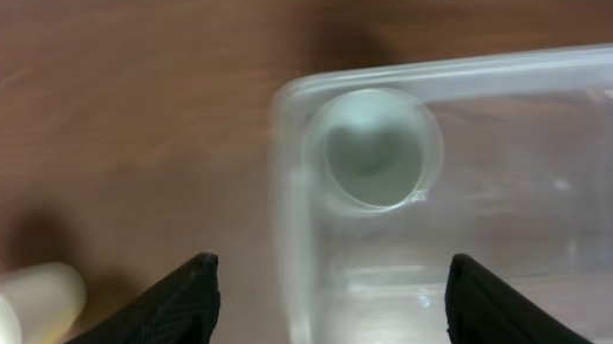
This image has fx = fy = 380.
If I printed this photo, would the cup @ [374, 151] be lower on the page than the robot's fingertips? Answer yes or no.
No.
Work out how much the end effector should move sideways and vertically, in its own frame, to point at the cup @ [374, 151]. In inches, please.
Right 1.6 inches and down 3.1 inches.
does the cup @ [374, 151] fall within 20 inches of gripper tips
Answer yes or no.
Yes.
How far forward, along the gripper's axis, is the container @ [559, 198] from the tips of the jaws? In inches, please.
About 7.6 inches.
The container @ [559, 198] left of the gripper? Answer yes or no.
No.
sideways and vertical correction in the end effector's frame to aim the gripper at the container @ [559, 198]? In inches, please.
Right 7.8 inches and down 4.4 inches.
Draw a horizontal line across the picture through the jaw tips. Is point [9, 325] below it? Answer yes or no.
Yes.
